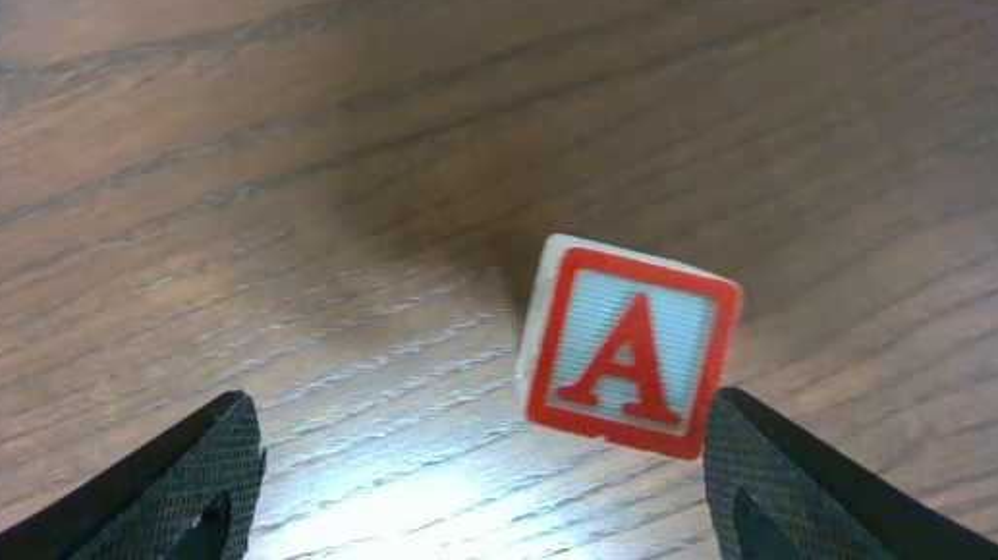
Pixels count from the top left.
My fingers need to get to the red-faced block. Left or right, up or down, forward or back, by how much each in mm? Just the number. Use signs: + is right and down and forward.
+24, -16, +9
